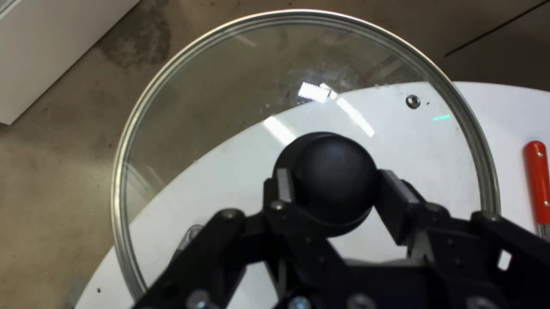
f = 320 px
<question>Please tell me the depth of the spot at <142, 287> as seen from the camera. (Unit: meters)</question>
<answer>Roughly 0.188m from the viewpoint.</answer>
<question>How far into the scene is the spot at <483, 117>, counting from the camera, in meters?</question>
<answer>Roughly 0.358m.</answer>
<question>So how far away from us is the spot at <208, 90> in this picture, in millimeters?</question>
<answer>Estimated at 228mm.</answer>
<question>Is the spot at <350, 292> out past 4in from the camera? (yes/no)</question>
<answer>no</answer>
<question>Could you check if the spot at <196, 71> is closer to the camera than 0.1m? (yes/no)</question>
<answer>no</answer>
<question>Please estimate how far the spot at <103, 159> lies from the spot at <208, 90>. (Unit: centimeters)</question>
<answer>Around 123.9cm, point to point.</answer>
